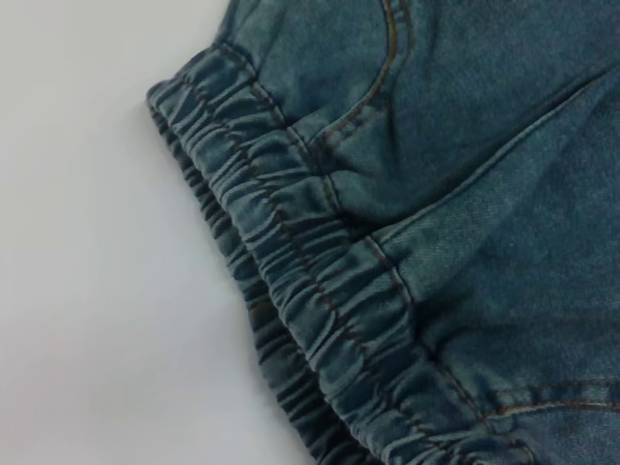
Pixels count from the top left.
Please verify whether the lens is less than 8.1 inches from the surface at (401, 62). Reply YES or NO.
NO
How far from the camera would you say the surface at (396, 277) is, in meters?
roughly 0.233 meters
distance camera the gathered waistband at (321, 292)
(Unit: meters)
roughly 0.232 meters
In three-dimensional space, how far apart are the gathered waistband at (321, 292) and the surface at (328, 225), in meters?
roughly 0.030 meters
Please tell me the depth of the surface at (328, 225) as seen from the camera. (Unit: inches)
roughly 9.7 inches
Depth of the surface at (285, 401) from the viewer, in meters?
roughly 0.241 meters
